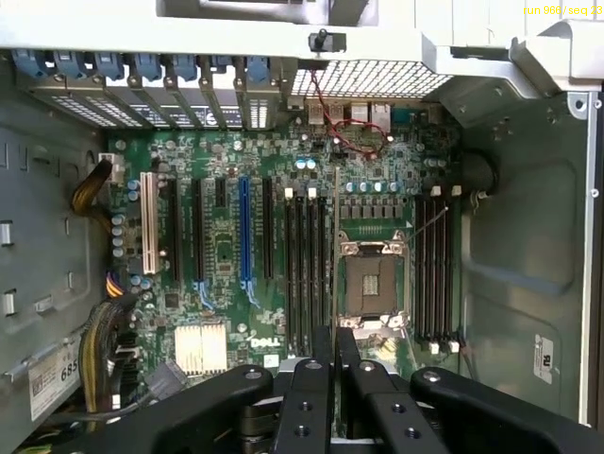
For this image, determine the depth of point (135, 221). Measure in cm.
32.6 centimetres.

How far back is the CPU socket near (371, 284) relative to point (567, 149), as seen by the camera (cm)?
11.6 centimetres.

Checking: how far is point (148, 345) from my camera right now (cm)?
33.4 centimetres.

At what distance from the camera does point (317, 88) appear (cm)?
26.4 centimetres.

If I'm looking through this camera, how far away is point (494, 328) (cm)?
32.3 centimetres.

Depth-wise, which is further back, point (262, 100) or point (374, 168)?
Point (374, 168).

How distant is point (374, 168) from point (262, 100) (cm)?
14.3 centimetres.

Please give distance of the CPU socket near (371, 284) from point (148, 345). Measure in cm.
21.2 centimetres.

